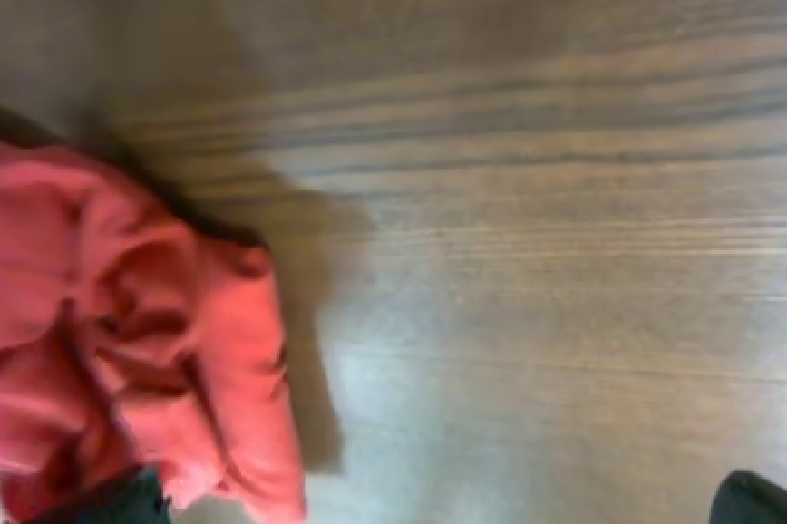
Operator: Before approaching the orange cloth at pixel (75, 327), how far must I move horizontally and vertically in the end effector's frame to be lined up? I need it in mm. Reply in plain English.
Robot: You'd move 132 mm left and 31 mm down.
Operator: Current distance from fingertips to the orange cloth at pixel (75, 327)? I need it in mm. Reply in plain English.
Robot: 176 mm from the fingertips.
